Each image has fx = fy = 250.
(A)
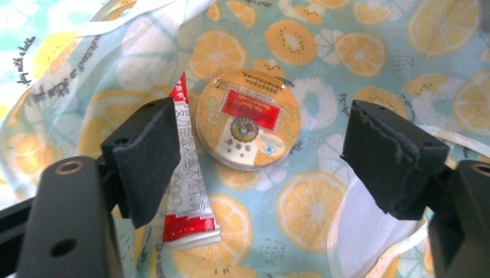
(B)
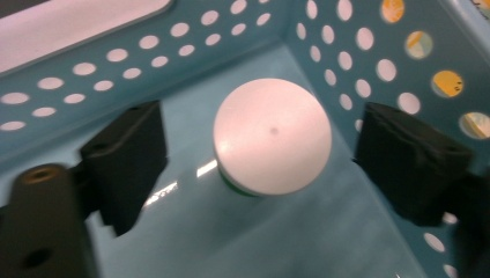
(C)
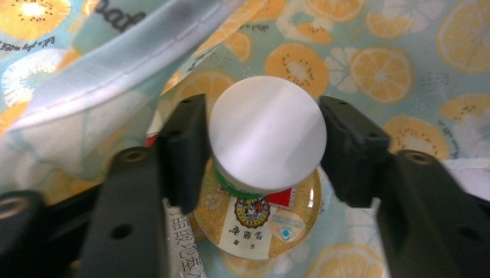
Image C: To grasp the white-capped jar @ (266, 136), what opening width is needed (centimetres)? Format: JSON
{"answer_cm": 3.7}
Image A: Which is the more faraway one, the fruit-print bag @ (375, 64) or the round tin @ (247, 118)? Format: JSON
{"answer": "fruit-print bag"}
